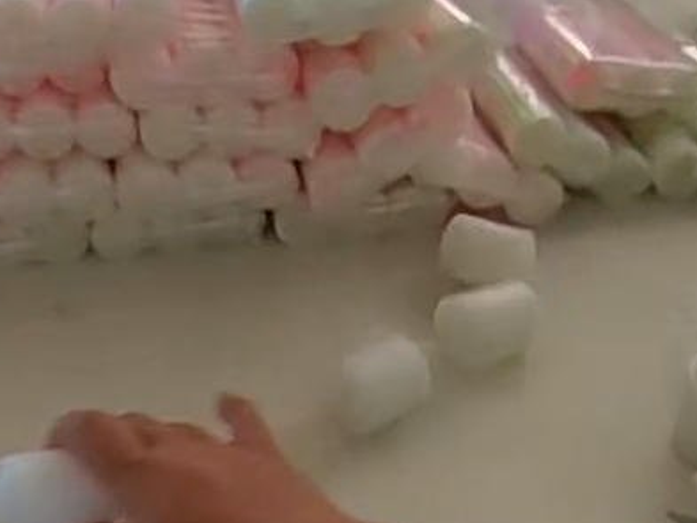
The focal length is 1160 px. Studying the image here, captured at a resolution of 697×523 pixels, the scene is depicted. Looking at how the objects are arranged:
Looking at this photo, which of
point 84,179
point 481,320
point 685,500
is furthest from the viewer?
point 84,179

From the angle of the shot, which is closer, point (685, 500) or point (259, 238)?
point (685, 500)

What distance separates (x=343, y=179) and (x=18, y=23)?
0.195 metres

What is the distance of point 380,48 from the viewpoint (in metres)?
0.625

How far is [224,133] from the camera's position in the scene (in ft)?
2.102

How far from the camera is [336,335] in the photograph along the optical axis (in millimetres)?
590

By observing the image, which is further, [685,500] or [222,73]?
[222,73]

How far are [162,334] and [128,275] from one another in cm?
7.0

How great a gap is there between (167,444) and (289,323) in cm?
16.5

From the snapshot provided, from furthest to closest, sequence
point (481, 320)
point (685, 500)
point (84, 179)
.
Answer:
point (84, 179) > point (481, 320) > point (685, 500)

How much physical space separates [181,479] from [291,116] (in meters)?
0.271

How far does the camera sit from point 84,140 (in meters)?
0.646

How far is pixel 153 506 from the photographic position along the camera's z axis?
16.56 inches

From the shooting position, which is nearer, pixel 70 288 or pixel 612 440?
pixel 612 440

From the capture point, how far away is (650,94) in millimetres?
726

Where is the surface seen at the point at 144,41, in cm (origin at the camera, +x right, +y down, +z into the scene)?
(-10.8, -11.7, 60.9)

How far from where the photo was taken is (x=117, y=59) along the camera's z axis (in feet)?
2.007

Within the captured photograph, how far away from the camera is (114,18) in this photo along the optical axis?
1.955 feet

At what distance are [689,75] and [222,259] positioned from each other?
30.7cm

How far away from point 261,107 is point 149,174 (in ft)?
0.239

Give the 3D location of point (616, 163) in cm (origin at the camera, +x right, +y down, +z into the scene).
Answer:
(15.8, -5.8, 70.7)

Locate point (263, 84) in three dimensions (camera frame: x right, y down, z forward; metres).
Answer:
(-0.047, -0.097, 0.634)

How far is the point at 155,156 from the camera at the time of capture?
63.7cm
